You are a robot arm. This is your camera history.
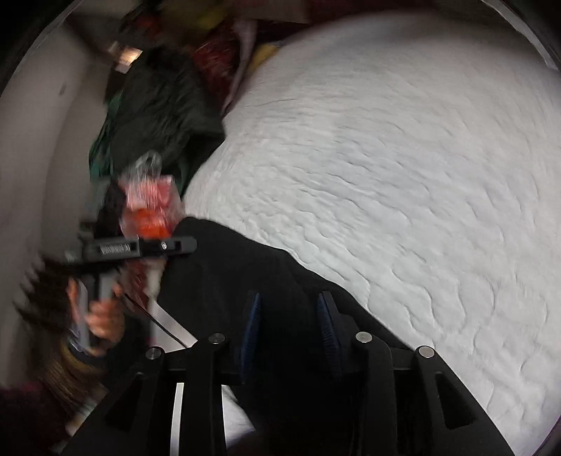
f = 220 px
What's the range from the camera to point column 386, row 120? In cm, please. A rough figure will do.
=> 13
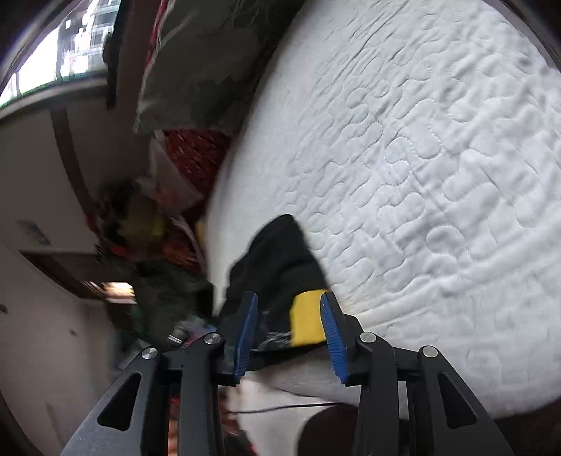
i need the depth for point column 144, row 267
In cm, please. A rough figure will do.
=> 82
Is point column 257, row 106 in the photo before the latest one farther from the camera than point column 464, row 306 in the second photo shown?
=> yes
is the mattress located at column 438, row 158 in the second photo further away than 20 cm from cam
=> no
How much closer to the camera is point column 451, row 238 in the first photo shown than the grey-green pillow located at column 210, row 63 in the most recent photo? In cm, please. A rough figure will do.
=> 19
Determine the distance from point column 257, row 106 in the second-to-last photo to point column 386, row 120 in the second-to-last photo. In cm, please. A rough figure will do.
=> 25
